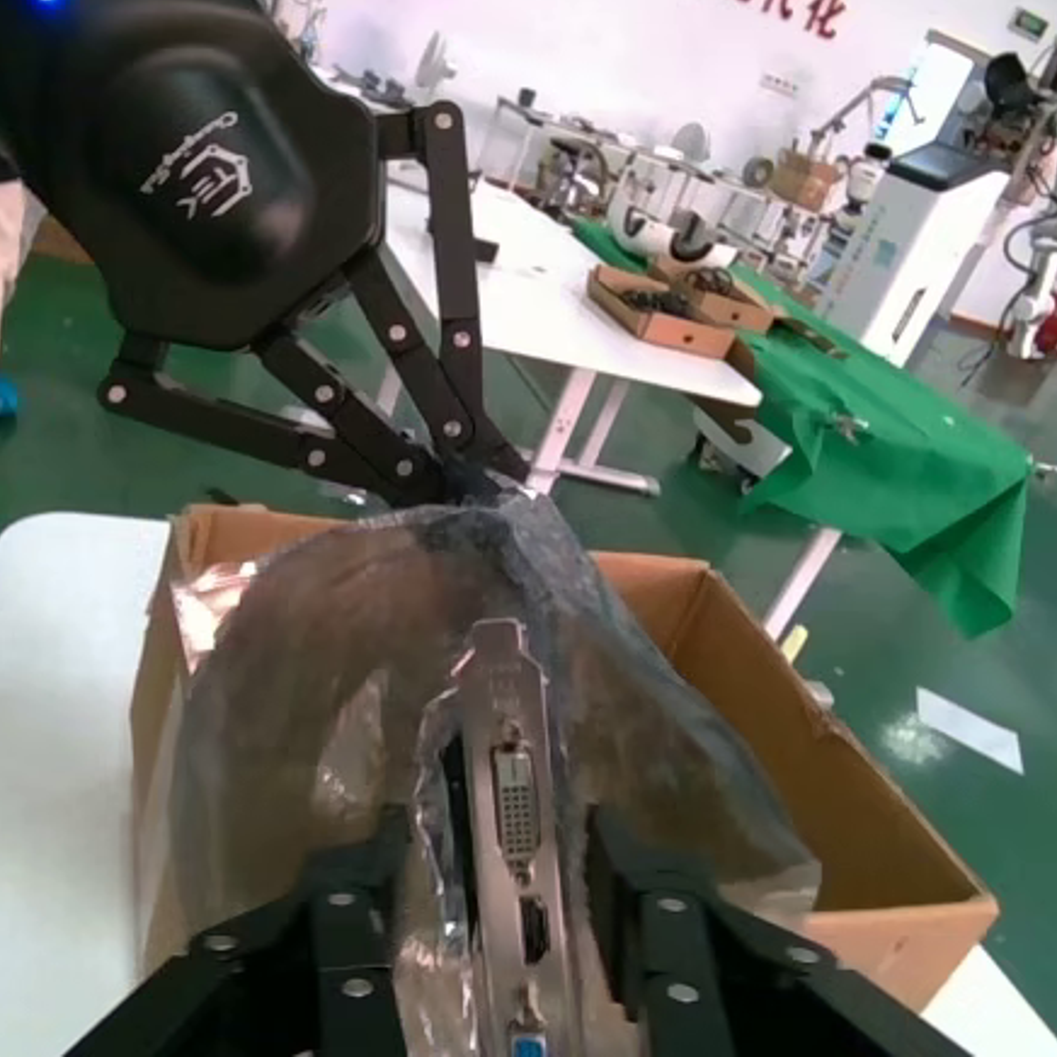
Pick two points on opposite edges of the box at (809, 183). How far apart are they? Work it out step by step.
Real size ≈ 34.8 cm
Opposite edges: (773, 170), (830, 191)
Size in pixels = √((830 − 773)² + (191 − 170)²) = 61 px
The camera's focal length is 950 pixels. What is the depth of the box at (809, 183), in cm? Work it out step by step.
Depth = focal length × real size ÷ size in pixels = 950 × 34.8 ÷ 61 = 542.0 cm
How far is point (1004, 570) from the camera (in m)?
1.80
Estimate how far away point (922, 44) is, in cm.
628.7
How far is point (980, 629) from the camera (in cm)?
185.3
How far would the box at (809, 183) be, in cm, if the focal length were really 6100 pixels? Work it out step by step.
Depth = focal length × real size ÷ size in pixels = 6100 × 34.8 ÷ 61 = 3480.0 cm
